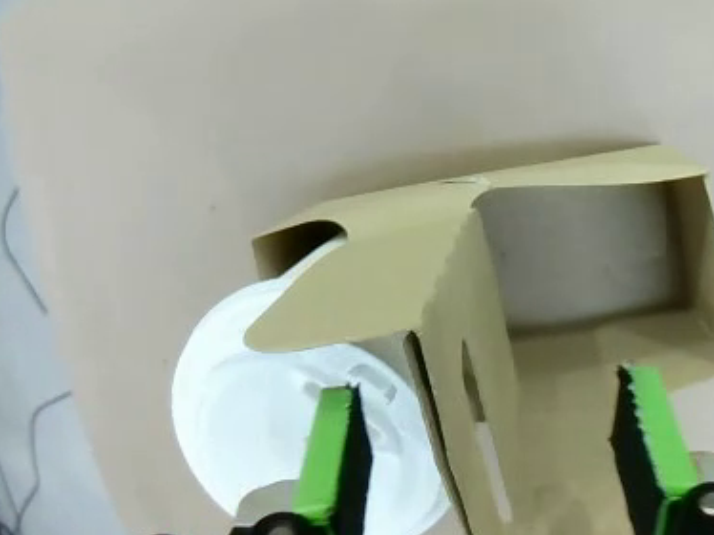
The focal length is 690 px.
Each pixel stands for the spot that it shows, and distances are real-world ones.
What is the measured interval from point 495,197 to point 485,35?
0.265 ft

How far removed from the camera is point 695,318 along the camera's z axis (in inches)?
12.27

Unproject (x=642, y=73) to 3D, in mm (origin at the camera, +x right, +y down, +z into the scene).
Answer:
(137, -95, 307)

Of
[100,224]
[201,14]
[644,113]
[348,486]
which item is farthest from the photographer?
[100,224]

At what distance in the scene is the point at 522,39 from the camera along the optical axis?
31.7 cm

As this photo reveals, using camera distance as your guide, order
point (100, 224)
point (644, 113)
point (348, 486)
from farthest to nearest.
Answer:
point (100, 224) → point (644, 113) → point (348, 486)

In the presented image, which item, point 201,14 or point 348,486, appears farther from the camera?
point 201,14

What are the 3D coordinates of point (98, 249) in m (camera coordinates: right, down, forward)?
(-0.155, -0.010, 0.395)

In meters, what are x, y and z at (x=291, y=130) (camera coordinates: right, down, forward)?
(-0.035, -0.070, 0.353)

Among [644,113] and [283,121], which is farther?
[283,121]

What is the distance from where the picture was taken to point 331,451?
4.86 inches

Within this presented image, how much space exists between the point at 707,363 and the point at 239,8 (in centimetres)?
29.2

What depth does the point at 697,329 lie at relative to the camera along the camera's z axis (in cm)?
30.5

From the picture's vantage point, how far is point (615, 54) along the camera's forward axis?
0.308 metres

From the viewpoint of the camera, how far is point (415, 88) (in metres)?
0.334

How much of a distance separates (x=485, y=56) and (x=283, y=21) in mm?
106

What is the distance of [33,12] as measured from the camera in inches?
14.71

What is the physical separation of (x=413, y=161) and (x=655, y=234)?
0.419 ft

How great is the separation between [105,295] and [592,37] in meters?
0.308

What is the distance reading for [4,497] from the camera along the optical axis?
1.672 meters

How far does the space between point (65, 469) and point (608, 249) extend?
5.290 ft

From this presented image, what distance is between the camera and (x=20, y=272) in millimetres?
1497
